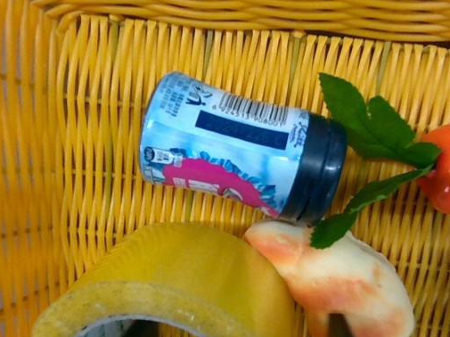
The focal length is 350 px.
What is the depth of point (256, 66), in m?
0.17
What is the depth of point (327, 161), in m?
0.13
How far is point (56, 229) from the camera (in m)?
0.19
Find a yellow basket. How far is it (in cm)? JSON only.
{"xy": [75, 55], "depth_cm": 16.9}
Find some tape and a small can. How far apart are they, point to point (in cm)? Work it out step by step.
Tape: pixel (192, 278), depth ≈ 13.3 cm
Small can: pixel (273, 158), depth ≈ 13.2 cm
Offset across the image ≈ 5.6 cm
Depth offset = 13.3 - 13.2 = 0.1 cm
Distance = √(offset across the image² + depth offset²) = √(5.6² + 0.1²) = 5.6 cm
